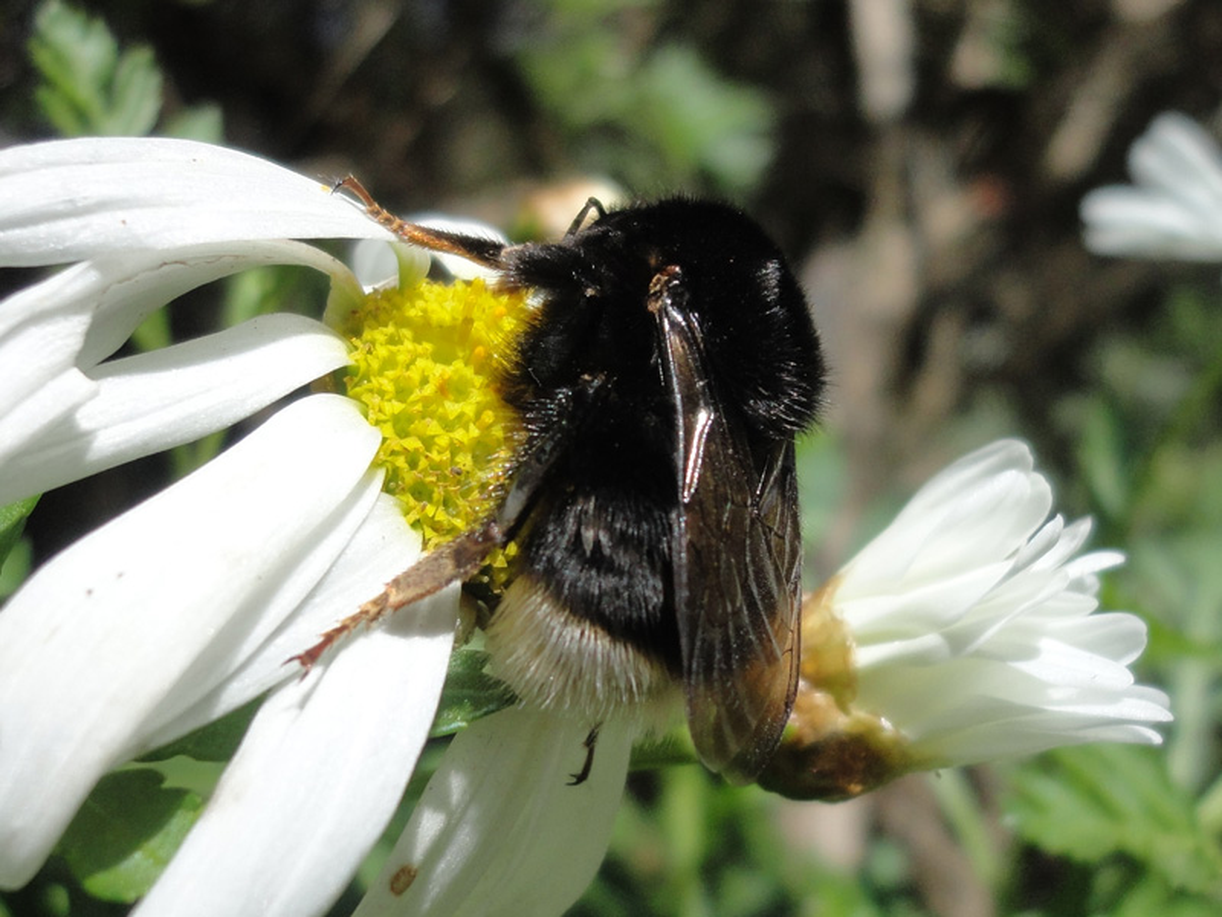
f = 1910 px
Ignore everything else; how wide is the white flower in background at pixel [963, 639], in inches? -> 0.4 inches
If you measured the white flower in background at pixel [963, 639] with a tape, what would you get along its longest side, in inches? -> 0.7 inches
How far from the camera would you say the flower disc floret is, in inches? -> 2.8 inches
